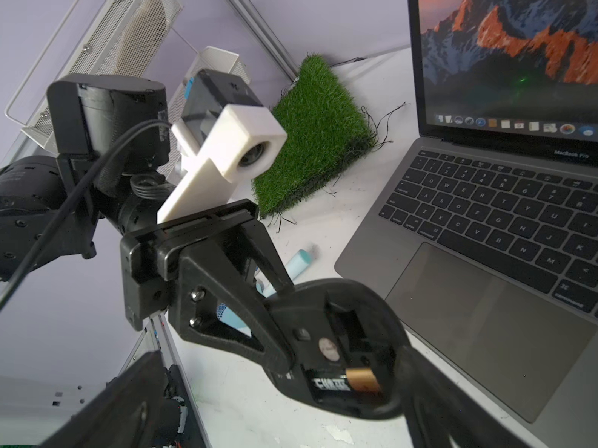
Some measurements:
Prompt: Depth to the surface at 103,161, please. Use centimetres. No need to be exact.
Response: It's roughly 15 cm from the lens.

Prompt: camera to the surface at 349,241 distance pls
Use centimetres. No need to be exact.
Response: About 38 cm from the camera.

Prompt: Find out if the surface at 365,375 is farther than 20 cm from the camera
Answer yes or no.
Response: No

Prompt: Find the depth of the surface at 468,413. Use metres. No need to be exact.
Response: 0.07 m or so.

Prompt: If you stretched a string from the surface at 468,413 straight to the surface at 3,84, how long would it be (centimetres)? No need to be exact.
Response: Best guess: 71 cm.

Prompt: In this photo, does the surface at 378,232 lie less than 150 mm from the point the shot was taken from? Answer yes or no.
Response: No

